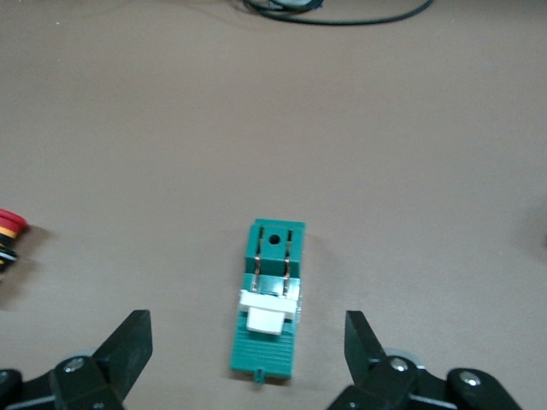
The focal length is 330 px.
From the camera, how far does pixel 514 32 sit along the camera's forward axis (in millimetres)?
427

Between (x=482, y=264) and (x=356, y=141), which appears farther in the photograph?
(x=356, y=141)

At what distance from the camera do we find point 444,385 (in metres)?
0.101

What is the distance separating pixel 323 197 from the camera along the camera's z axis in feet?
1.039

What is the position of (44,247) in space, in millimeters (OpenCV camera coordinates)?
(-214, 36, 305)

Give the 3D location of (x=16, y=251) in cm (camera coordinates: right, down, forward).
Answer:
(-24.0, 4.0, 30.4)

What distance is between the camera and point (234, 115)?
14.79 inches

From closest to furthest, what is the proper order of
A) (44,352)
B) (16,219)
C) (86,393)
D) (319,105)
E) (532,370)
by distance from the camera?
(86,393), (532,370), (44,352), (16,219), (319,105)

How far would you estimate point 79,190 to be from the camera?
0.335 meters

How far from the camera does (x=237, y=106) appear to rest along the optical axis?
1.258ft

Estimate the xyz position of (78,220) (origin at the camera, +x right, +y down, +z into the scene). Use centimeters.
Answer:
(-19.1, 1.2, 31.7)

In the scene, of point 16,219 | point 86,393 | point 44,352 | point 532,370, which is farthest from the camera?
point 16,219

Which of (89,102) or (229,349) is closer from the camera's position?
(229,349)

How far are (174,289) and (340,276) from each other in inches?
5.52

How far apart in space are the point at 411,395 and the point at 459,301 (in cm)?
20.0

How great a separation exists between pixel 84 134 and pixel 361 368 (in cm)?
38.2

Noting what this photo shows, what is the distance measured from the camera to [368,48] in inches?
16.69

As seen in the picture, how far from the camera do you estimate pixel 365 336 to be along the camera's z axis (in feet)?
0.411

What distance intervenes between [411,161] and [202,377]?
273mm

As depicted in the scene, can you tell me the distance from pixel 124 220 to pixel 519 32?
1.736 ft

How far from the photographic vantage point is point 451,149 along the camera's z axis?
0.338 m

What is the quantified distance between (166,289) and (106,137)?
0.651 feet

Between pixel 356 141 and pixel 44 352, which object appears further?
pixel 356 141
